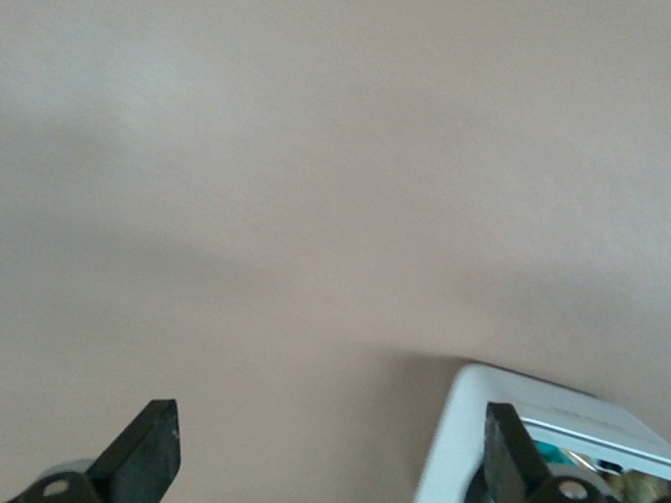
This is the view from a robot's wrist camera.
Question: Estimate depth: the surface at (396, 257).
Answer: Close to 402 millimetres.

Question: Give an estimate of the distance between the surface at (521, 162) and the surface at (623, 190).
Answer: ~82 millimetres

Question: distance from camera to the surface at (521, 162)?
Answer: Close to 387 millimetres.

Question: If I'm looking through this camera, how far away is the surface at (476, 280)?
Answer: 400 millimetres.

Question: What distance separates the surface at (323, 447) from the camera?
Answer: 423 millimetres from the camera.

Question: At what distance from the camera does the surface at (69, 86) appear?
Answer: That's 401 millimetres.

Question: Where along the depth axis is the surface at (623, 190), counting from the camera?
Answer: Its depth is about 385 millimetres.

